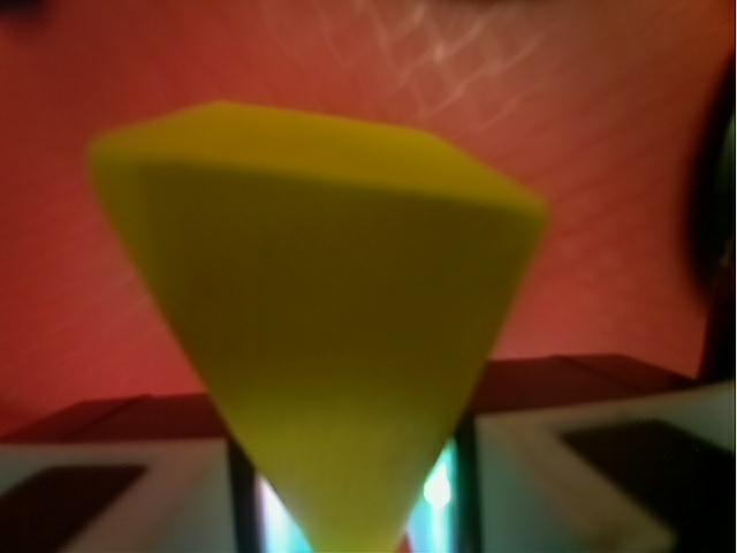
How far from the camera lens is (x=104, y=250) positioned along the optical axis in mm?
101

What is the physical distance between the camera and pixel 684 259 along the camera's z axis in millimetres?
91

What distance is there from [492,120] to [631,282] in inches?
2.27

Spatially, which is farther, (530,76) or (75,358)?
(75,358)

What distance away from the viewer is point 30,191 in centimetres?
9.4

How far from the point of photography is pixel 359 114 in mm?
84

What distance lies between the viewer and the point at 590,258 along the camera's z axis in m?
0.095

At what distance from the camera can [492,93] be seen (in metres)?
0.082

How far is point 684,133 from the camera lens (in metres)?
0.080

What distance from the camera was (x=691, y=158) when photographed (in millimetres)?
81

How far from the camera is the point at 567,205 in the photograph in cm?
8.9

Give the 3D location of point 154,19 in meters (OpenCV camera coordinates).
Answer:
(-0.043, -0.057, 0.077)

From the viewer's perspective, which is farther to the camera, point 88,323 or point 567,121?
point 88,323

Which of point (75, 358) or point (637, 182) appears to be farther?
point (75, 358)

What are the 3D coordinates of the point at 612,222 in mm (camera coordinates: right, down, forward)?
(65, -15, 90)

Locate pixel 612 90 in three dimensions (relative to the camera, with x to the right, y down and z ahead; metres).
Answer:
(0.058, -0.042, 0.078)

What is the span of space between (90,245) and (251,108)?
59 millimetres

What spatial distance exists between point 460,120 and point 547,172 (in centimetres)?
2.4

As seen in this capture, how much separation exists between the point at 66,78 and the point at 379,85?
0.074 m

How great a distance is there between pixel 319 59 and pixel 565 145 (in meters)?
0.059

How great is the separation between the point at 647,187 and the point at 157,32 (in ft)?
0.388
